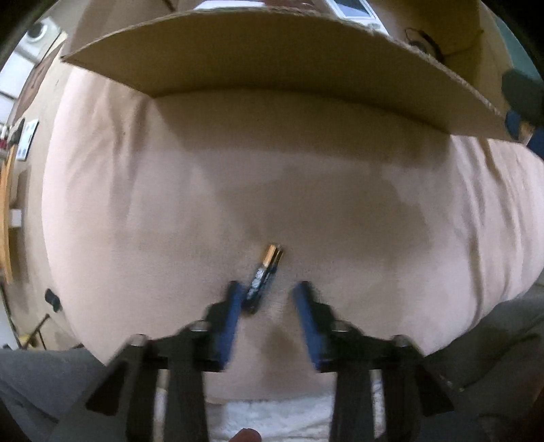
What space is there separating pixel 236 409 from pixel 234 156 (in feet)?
0.607

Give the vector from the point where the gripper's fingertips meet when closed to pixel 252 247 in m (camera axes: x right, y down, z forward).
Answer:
(-0.010, -0.026, -0.012)

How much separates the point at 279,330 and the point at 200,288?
0.182 ft

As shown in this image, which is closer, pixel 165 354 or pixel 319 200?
pixel 165 354

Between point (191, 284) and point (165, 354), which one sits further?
point (191, 284)

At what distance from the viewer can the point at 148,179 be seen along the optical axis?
0.113 m

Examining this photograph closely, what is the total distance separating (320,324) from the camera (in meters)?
0.081

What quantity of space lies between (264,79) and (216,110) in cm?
3.6

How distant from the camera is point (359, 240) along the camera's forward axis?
123 mm

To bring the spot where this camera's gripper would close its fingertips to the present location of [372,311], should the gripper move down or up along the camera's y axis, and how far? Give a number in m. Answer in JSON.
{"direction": "down", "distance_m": 0.020}

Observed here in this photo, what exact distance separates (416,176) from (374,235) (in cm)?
6.1

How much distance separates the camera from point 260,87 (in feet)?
0.381

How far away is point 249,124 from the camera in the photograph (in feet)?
0.383

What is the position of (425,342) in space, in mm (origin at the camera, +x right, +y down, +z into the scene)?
(140, 99, 129)

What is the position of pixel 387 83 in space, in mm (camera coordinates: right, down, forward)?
(70, -88, 87)

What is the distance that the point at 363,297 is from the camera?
0.405 ft

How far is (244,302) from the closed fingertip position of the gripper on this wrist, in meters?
0.021

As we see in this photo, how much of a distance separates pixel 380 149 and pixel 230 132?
0.332 feet

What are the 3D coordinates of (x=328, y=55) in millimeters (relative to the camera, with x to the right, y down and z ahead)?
(29, -86, 73)

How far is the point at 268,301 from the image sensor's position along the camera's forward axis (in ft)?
0.392

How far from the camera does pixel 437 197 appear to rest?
127 mm

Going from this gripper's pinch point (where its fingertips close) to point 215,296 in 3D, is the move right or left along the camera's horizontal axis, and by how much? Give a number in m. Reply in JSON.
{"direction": "left", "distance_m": 0.032}

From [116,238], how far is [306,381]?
0.548 ft

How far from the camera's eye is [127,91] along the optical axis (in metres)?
0.109
